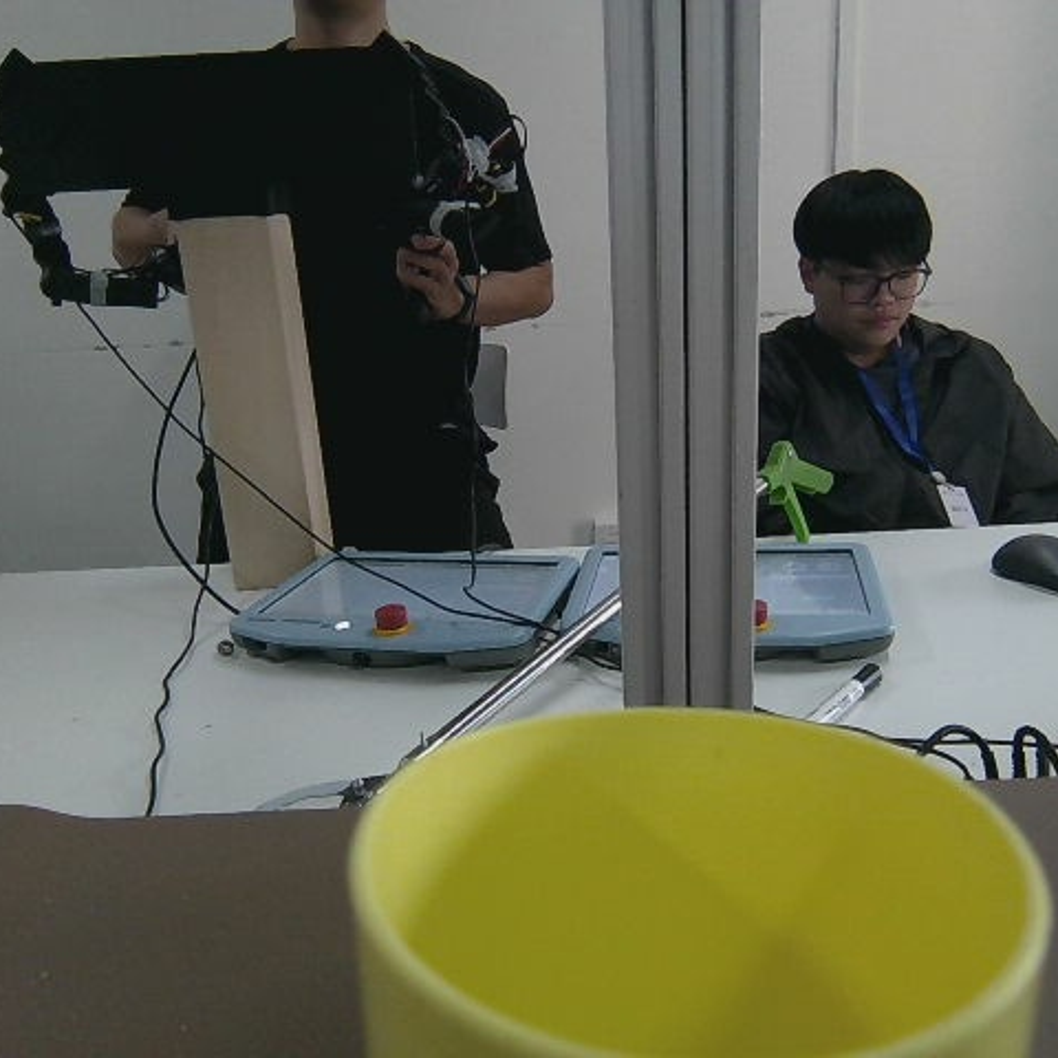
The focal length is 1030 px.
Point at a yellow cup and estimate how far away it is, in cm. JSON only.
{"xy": [704, 882], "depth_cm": 13.5}
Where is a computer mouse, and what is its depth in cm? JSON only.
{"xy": [1041, 560], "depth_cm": 105.3}
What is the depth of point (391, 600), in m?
1.016
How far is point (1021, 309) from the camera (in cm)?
244.5
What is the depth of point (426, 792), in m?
0.119
